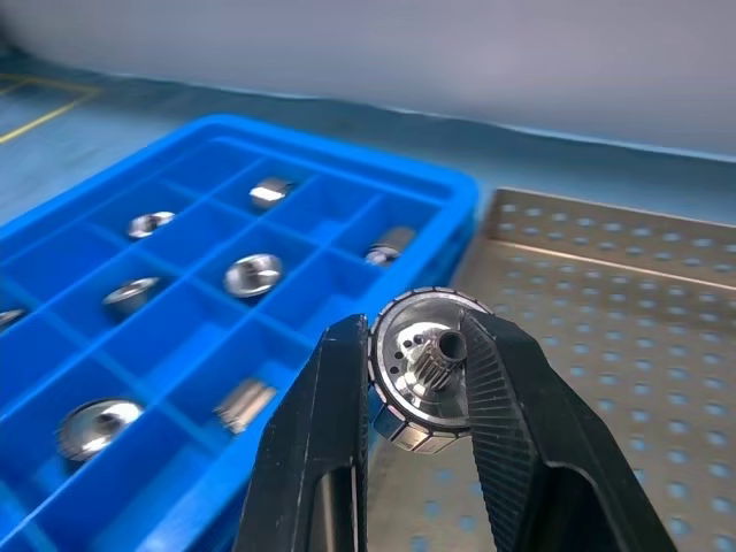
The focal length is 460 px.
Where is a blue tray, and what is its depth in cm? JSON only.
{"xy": [220, 346], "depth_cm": 21.9}
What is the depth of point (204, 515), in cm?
14.8
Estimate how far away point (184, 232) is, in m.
0.30
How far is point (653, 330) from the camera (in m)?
0.26
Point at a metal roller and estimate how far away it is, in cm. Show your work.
Location: (424, 368)
Endpoints: (406, 450), (438, 287)
Size in pixels = √((438 − 406)² + (450 − 287)²) = 166 px
Physical size ≈ 3.7 cm
Depth = focal length × physical size / size in pixels = 460 × 3.7 / 166 = 10.3 cm
